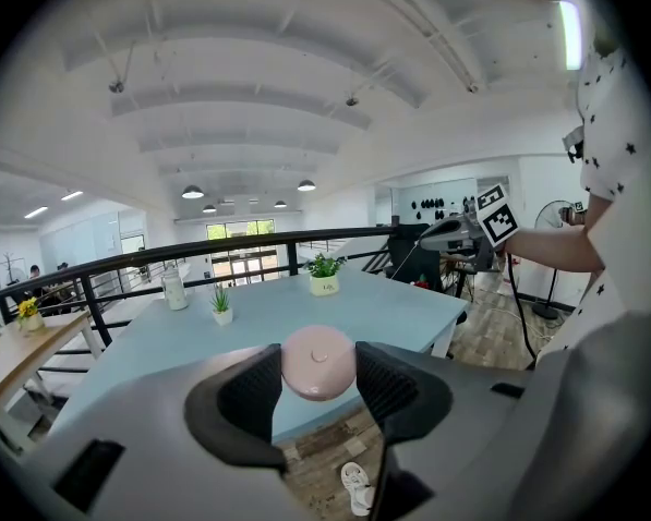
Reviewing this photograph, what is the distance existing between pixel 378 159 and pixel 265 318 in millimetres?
4678

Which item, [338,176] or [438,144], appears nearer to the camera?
[438,144]

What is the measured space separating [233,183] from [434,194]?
6.672m

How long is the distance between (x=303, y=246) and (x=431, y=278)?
5.496 m

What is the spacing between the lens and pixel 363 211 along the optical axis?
4750 millimetres

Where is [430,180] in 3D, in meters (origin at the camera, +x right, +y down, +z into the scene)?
(3.180, -2.444, 4.307)

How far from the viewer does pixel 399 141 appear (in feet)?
10.705

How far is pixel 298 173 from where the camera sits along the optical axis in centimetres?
569.7

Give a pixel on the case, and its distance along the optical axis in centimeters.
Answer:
(320, 362), 8.7 centimeters

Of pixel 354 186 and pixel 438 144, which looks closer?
pixel 438 144

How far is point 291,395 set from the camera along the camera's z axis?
231 millimetres

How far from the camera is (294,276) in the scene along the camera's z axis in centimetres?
96.6

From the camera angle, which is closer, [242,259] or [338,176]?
[338,176]

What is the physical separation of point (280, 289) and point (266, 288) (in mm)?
79

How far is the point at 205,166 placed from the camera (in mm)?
3822

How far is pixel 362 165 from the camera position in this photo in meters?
4.281

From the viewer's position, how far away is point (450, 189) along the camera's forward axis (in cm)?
401.3

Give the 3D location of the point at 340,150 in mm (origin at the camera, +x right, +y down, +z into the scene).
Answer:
(499, -3438, 4650)
